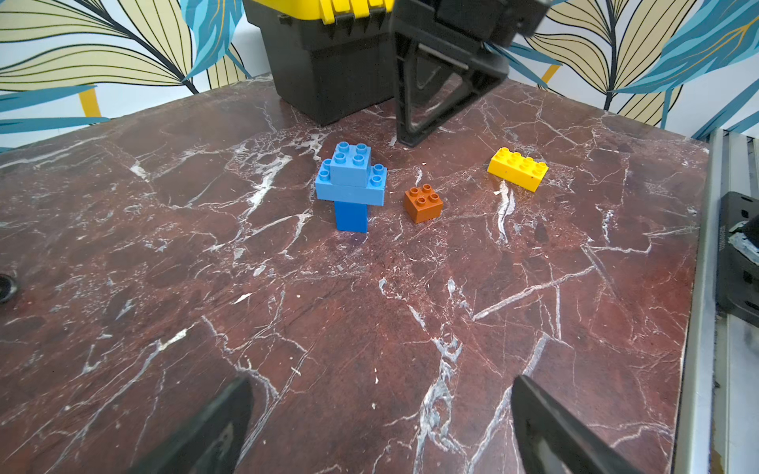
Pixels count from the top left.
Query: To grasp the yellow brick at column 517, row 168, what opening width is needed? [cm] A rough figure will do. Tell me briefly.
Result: Around 4 centimeters across.
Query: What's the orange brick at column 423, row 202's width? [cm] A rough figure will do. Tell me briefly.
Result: Looks like 4 centimeters.
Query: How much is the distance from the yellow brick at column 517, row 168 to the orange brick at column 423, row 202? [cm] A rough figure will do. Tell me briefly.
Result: Approximately 14 centimeters.
